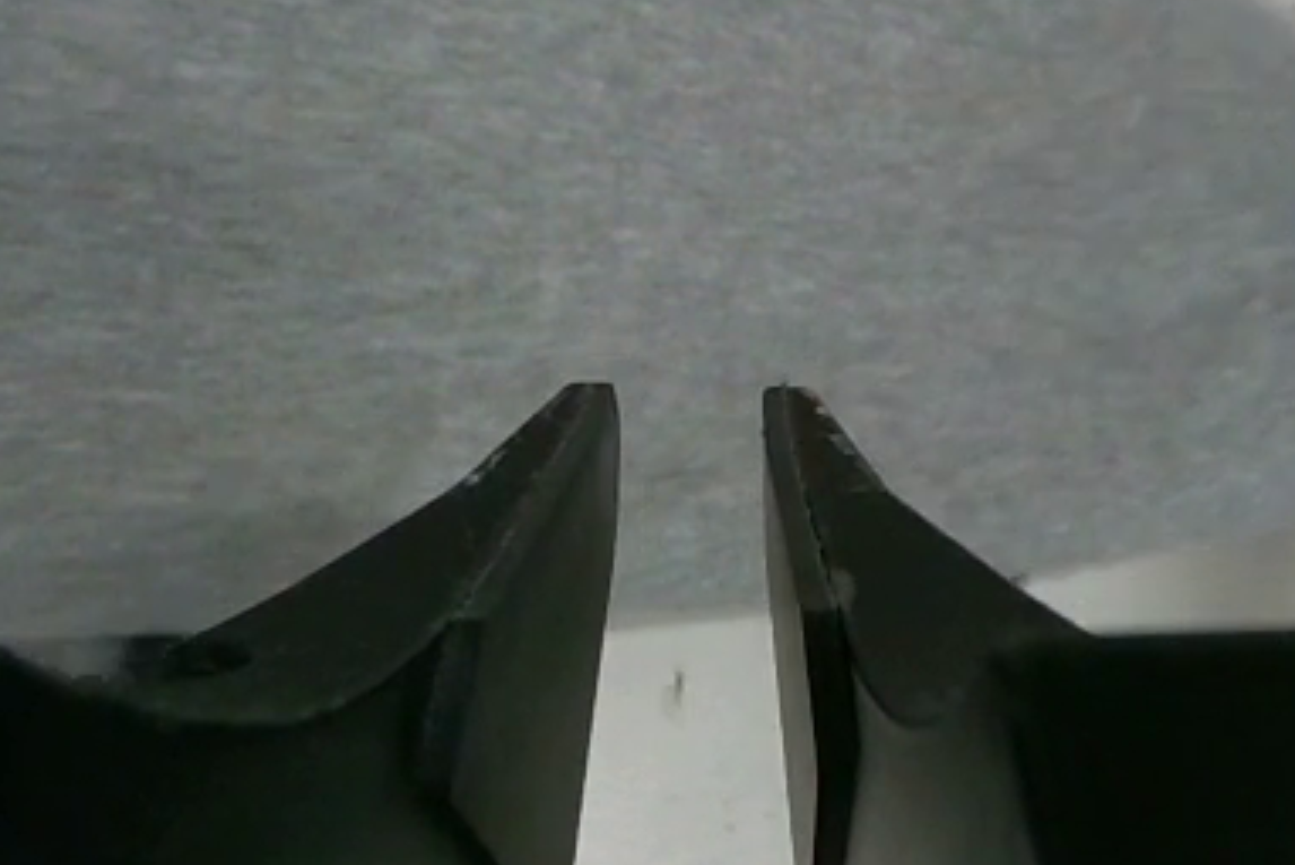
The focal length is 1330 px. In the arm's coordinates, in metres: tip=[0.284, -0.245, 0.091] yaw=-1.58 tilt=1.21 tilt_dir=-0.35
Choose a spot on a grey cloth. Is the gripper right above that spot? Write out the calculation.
Grey cloth: pixel (279, 22)
Where the gripper would land: (372, 450)
Offset right in the picture ≈ -0.022 m
Offset up in the picture ≈ 0.063 m
Picture right, in the arm's axes = (cos(yaw), sin(yaw)) = (cos(-1.58), sin(-1.58)) = (-0.009, -1.000)
Picture up, in the arm's axes = (-sin(yaw), cos(yaw)) = (1.000, -0.009)
Move = offset right × picture right + offset up × picture up = -0.022 × (-0.009, -1.000) + 0.063 × (1.000, -0.009) = (0.063, 0.021) m
Target = tip + move = (0.284, -0.245) + (0.063, 0.021) = (0.347, -0.224) m
Distance to move = √(0.063² + 0.021²) = 0.066 m
Lined up (within 0.02 m)? 0.066 ≥ 0.02, so no
